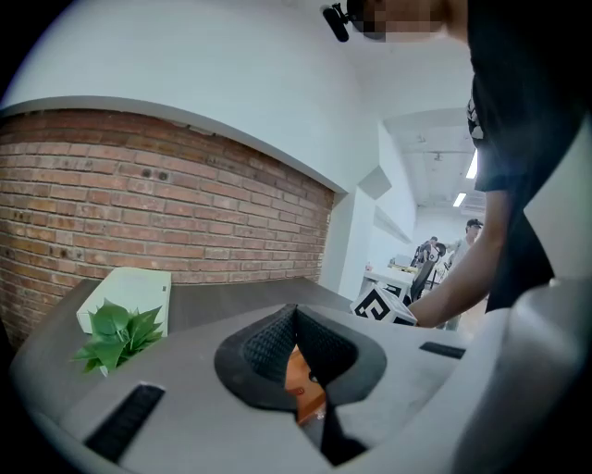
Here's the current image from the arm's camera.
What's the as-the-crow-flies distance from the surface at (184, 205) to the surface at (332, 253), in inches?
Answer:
39.4 inches.
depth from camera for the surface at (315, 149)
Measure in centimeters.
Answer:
73.0 centimeters.
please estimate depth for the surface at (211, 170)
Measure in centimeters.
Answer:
53.4 centimeters.
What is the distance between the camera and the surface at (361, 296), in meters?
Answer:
0.217 meters.
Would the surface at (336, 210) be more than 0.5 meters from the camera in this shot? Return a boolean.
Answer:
True
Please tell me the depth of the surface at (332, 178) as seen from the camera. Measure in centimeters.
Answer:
86.6 centimeters.
